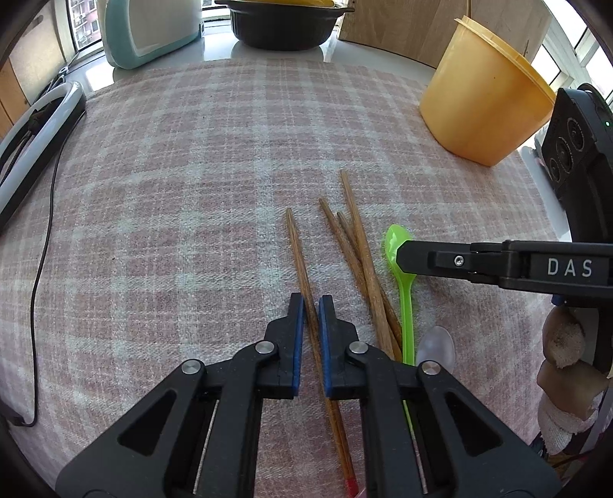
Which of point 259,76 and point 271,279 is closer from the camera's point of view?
point 271,279

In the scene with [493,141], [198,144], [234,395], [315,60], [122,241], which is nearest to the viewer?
[234,395]

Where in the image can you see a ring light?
[33, 141]

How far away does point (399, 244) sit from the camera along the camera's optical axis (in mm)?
146

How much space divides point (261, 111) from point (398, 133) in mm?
132

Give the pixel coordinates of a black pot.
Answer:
(284, 27)

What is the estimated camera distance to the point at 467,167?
0.213 m

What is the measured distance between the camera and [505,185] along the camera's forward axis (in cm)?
22.4

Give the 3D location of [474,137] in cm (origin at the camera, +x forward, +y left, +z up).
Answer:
(18.3, -17.3, 10.9)

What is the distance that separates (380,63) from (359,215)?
30.9 centimetres

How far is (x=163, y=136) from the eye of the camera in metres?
0.154

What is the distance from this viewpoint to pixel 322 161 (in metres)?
0.170

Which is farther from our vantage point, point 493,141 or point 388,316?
point 493,141

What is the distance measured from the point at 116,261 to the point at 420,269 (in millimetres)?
185

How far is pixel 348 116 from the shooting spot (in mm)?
199

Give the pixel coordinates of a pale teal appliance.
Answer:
(150, 30)

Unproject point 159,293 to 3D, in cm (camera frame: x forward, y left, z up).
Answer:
(11.4, 8.5, -3.0)

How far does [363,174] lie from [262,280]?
0.109 metres

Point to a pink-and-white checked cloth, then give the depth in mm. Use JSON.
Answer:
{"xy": [172, 191], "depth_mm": 138}

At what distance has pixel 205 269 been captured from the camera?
4.91 inches

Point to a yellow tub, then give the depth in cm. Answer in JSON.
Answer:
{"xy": [483, 96], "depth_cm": 13.7}

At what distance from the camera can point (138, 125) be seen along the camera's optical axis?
15.5 cm

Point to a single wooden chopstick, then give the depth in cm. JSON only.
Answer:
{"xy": [302, 267], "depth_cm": 13.5}
